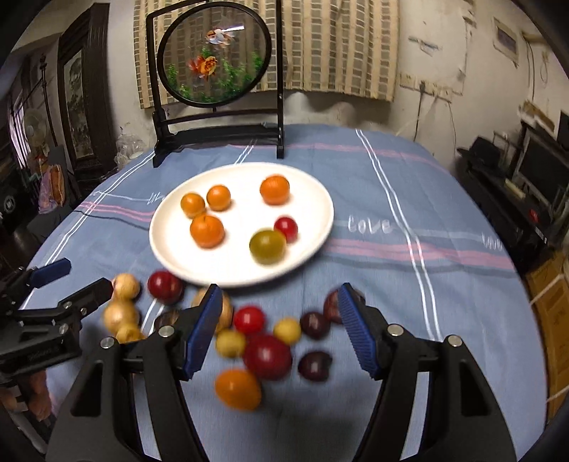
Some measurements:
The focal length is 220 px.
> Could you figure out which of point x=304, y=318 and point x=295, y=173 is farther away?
Point x=295, y=173
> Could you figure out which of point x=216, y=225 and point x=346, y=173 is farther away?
Point x=346, y=173
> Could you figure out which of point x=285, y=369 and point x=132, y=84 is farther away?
Point x=132, y=84
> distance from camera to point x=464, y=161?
90.6 centimetres
